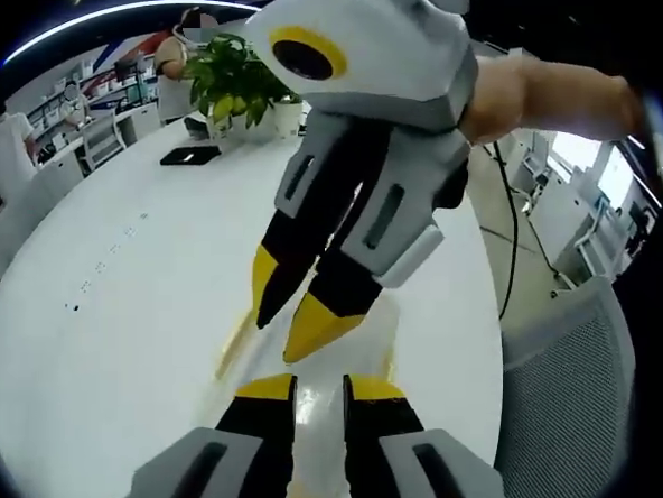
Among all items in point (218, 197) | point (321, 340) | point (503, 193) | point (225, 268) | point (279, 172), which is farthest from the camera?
point (503, 193)

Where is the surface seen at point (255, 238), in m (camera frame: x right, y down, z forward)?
(-0.104, -0.015, 0.316)

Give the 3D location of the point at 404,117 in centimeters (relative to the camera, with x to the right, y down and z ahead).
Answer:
(2.7, -4.8, 7.4)

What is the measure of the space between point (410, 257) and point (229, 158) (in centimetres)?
53.9

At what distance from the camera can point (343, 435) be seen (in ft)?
0.52

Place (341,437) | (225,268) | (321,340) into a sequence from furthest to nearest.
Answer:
(225,268) > (341,437) > (321,340)

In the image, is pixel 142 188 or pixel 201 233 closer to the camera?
pixel 201 233

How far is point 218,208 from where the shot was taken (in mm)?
358

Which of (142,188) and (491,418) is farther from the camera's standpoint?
(142,188)

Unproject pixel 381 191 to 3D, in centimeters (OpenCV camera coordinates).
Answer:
(1.9, -2.2, 8.8)

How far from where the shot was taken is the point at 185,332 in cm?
20.8

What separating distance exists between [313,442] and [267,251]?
0.17 m

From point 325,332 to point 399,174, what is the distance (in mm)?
72

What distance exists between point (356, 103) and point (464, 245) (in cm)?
35.5

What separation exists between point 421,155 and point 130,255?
15.49 inches

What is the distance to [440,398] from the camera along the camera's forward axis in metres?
0.19

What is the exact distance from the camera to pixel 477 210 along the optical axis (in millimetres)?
2081

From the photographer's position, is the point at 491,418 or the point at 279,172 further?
the point at 279,172

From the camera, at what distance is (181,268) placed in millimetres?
266

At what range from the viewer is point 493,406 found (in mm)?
176

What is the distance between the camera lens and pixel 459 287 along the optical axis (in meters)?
0.29

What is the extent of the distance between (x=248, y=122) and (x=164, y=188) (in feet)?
0.81

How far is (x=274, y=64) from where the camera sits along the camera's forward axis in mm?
70
